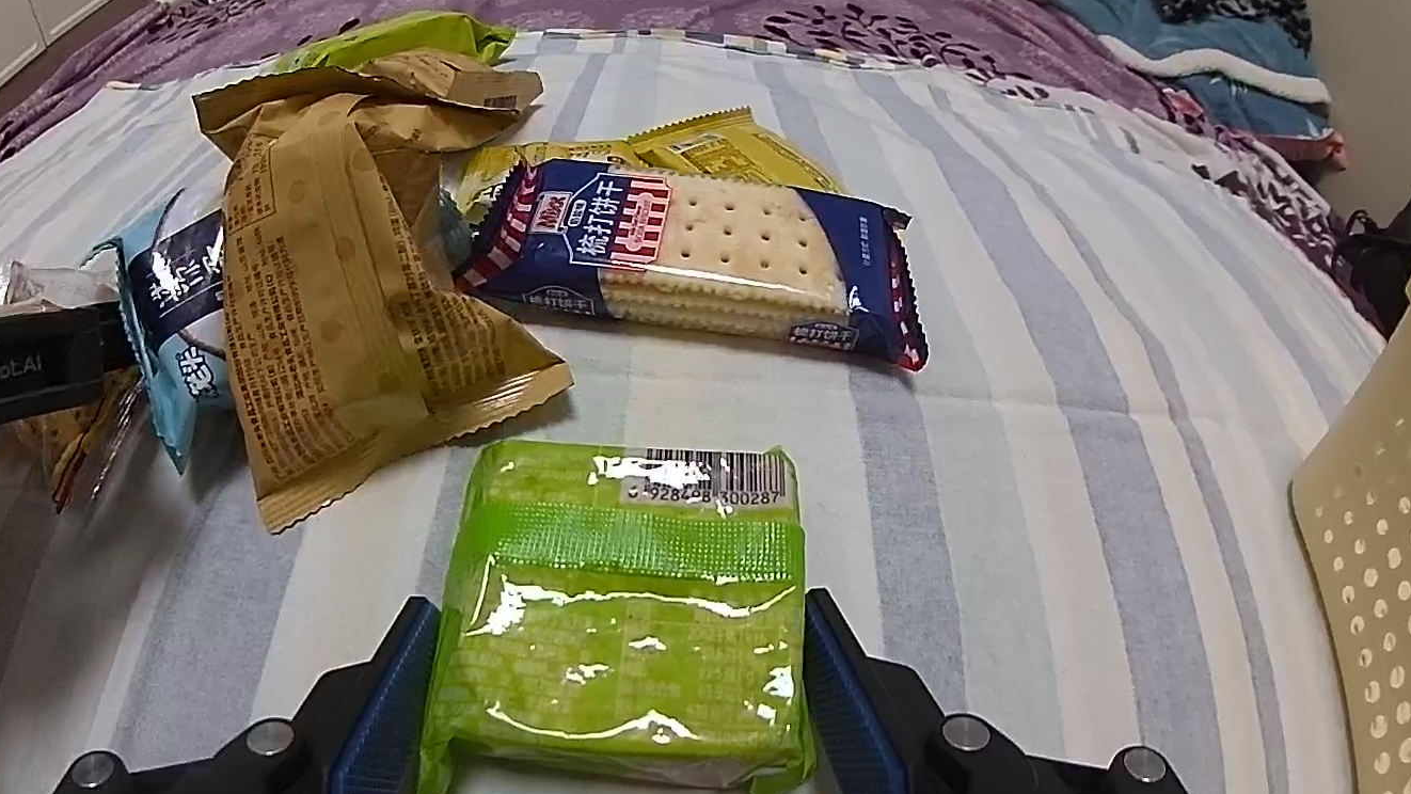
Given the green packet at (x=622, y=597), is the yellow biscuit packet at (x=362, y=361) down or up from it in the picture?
up

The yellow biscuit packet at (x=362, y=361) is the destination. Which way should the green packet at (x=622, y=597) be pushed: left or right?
left

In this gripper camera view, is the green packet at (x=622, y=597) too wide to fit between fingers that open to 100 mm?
no

